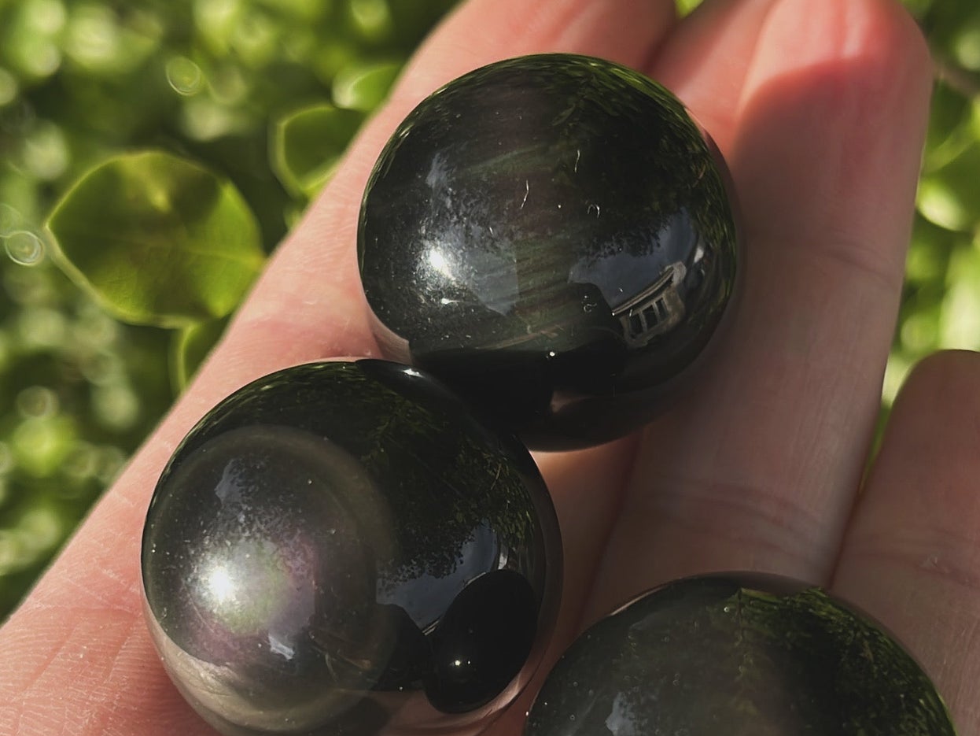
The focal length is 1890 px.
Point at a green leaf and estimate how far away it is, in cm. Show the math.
Location: (158, 240)
Endpoints: (53, 210), (258, 267)
Apparent span = √((258 - 53)² + (267 - 210)²) = 213 px
True span ≈ 2.2 cm
Distance from the camera = focal length · true span / apparent span = 1890 · 2.2 / 213 = 19.5 cm
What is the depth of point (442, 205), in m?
0.172
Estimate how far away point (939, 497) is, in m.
0.188
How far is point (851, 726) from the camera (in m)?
0.157
